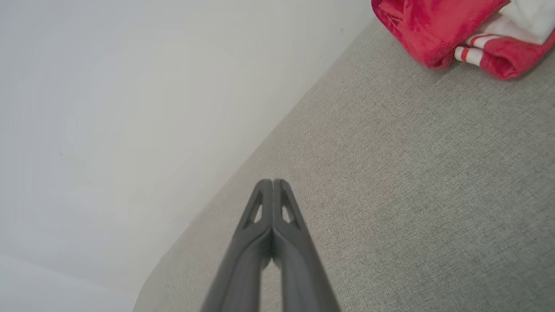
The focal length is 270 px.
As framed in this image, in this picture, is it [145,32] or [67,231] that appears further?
[67,231]

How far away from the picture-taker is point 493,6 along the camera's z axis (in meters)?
0.186

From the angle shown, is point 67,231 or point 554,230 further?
point 67,231

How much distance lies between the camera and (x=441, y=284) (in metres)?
0.150

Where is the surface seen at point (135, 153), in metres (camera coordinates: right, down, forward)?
(-0.365, -0.007, 0.691)

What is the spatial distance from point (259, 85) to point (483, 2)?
498mm

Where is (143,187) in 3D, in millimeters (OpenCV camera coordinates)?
(-373, 87, 747)

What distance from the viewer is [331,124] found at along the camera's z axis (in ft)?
1.004

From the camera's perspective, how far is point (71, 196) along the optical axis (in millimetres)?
728

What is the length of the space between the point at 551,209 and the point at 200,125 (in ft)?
2.116

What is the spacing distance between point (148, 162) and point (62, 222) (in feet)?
1.075

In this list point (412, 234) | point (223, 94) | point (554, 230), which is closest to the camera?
point (554, 230)

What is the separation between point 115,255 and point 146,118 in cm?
50.6

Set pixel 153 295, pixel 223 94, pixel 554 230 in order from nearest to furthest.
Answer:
pixel 554 230, pixel 153 295, pixel 223 94

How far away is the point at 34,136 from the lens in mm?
610

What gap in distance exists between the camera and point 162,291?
45.5 cm

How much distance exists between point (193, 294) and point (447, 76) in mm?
369

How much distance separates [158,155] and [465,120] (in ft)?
2.227

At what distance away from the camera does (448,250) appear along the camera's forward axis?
6.16 inches

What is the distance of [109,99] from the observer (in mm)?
613

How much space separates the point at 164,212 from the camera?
0.804 m

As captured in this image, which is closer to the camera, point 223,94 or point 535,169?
point 535,169

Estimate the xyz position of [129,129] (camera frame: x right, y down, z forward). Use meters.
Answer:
(-0.361, -0.065, 0.656)
